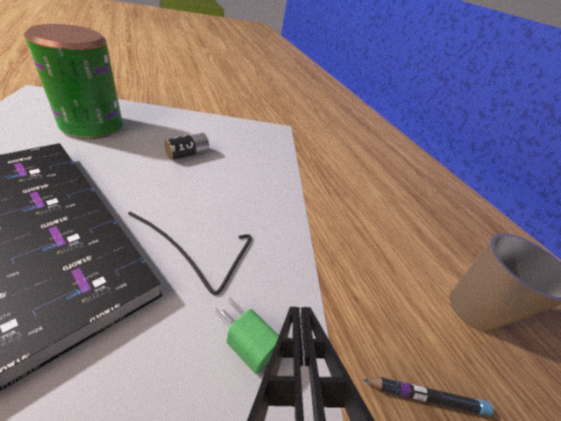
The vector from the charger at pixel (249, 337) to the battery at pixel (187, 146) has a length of 0.252 m.
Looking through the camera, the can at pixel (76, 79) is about 0.306 m away.
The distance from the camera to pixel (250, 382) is 0.195 m.
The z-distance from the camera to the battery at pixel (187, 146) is 0.351 m.
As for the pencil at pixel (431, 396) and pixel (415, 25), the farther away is pixel (415, 25).
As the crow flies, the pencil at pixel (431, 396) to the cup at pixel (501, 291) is 0.099 m.
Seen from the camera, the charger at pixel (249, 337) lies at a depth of 0.188 m.
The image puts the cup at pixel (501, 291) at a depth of 0.225 m.
